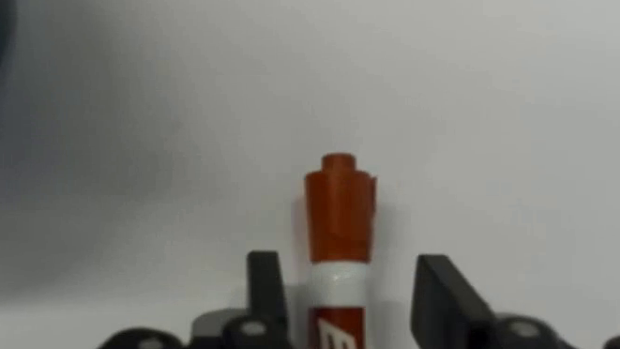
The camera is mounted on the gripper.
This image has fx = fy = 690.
Point to an orange marker, then give the depth in centimetres. Format: JSON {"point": [340, 219], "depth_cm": 18.1}
I want to know how far the surface at [147, 143] is from the camera. Report lengths in centimetres. Format: JSON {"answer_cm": 18.8}
Distance from camera: which is greater, the surface at [400, 31] or the surface at [70, 180]? Format: JSON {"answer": "surface at [400, 31]"}
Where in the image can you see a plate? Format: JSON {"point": null}
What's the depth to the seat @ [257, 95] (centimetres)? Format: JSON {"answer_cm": null}
